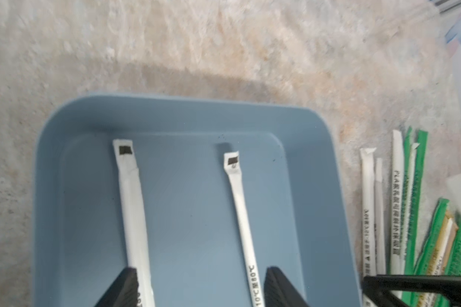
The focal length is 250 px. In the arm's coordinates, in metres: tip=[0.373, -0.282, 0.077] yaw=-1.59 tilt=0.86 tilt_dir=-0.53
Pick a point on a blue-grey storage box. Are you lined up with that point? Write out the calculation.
Blue-grey storage box: at (187, 208)
Spot straight below the gripper: (157, 253)
Gap right in the image ≈ 0.017 m
Gap up in the image ≈ 0.022 m
Image right, in the arm's axes = (cos(yaw), sin(yaw)) = (cos(-1.59), sin(-1.59)) = (-0.019, -1.000)
Image up, in the arm's axes = (-sin(yaw), cos(yaw)) = (1.000, -0.019)
Move = gap right * image right + gap up * image up = 0.017 * (-0.019, -1.000) + 0.022 * (1.000, -0.019) = (0.022, -0.017) m
Target = tip + move = (0.373, -0.282) + (0.022, -0.017) = (0.395, -0.299) m
Distance to move = sqrt(0.022^2 + (-0.017)^2) = 0.028 m
Lined up (within 0.02 m)? 0.028 >= 0.02, so no
